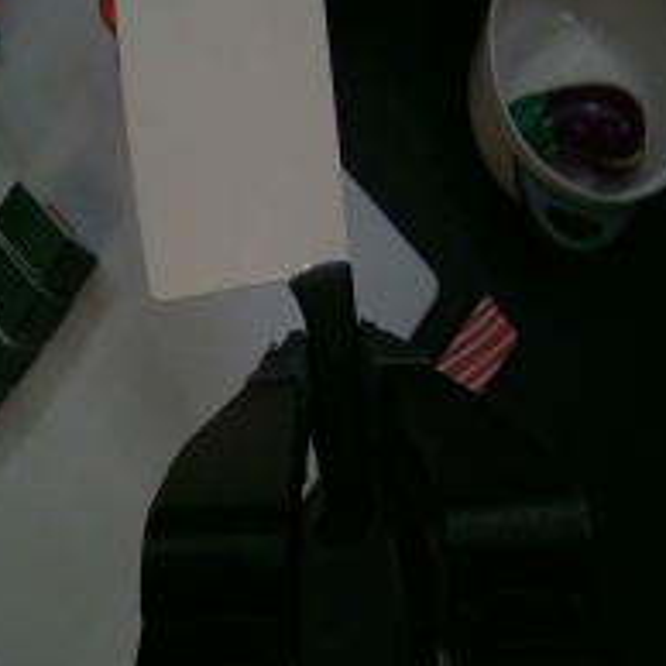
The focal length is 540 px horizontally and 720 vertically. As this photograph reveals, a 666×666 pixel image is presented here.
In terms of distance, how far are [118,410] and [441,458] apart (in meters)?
0.244

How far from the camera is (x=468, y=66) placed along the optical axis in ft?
1.073

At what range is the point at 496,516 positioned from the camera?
7.5 centimetres

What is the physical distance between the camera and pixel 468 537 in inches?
2.94

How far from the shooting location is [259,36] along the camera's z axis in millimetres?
112

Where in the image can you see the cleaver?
(228, 77)

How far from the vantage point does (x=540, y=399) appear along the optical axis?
310 mm

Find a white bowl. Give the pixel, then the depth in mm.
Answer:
(595, 42), 324 mm

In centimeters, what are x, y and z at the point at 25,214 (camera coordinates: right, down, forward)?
(-15.3, -4.4, 25.9)

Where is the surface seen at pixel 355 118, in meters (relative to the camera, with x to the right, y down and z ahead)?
(0.013, -0.096, 0.319)

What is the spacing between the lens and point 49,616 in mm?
278

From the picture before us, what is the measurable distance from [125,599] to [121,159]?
181mm

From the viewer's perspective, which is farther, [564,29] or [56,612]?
[564,29]

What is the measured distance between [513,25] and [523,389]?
16.0 cm

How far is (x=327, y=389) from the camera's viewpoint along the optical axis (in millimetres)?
121

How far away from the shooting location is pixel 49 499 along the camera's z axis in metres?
0.283

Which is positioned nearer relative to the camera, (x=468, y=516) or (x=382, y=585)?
(x=468, y=516)

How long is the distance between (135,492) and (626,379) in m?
0.278

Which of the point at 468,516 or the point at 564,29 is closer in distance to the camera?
the point at 468,516
